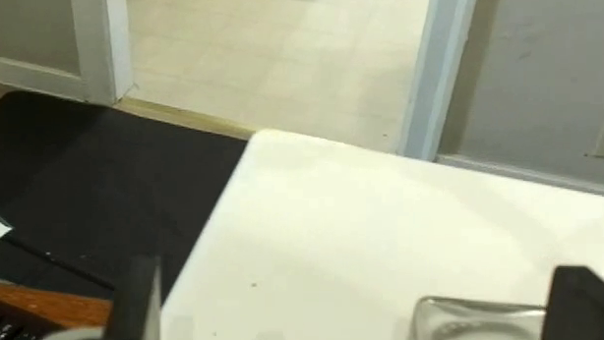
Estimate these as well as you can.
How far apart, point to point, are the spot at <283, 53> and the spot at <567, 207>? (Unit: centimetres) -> 225.7
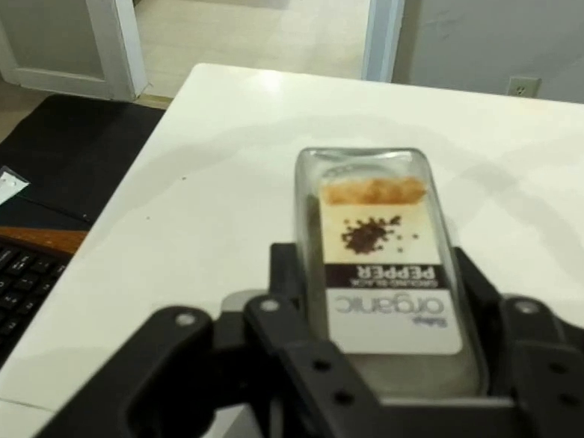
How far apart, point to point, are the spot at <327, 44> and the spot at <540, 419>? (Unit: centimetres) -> 253.3
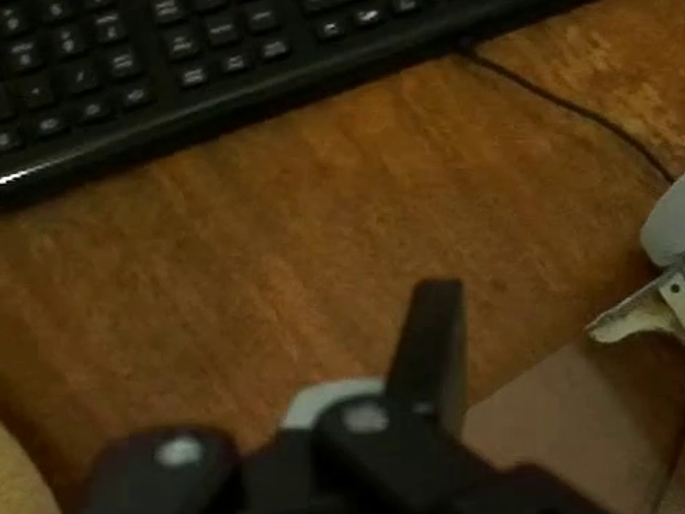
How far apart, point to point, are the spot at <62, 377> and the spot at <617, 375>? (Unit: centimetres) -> 24.7
